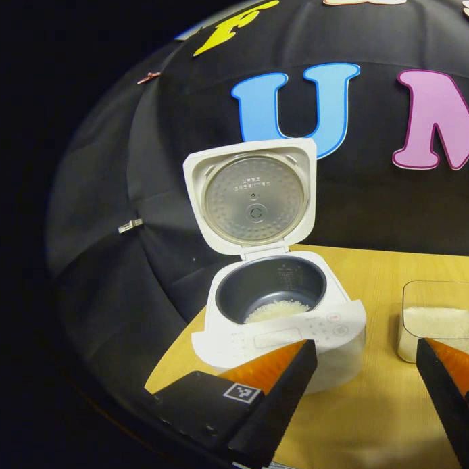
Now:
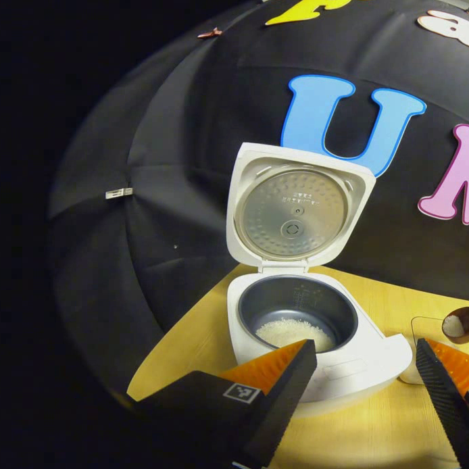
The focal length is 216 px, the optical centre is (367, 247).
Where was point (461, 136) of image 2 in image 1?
[408, 81]
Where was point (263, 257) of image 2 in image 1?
[242, 244]
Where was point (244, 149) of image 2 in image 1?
[189, 158]
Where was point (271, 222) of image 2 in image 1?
[235, 212]
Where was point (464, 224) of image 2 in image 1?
[454, 169]
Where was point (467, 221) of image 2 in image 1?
[456, 165]
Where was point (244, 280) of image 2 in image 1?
[224, 271]
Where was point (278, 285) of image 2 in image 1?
[259, 269]
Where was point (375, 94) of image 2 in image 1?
[306, 73]
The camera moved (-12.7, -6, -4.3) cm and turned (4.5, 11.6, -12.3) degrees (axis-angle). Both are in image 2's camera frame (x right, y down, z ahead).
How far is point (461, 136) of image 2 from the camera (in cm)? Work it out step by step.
Same point in image 1: (408, 81)
Lens distortion: too large to triangulate
Estimated depth ≈ 43.0 cm
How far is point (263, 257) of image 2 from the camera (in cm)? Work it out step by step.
Same point in image 1: (242, 244)
Lens distortion: too large to triangulate
Estimated depth ≈ 37.6 cm
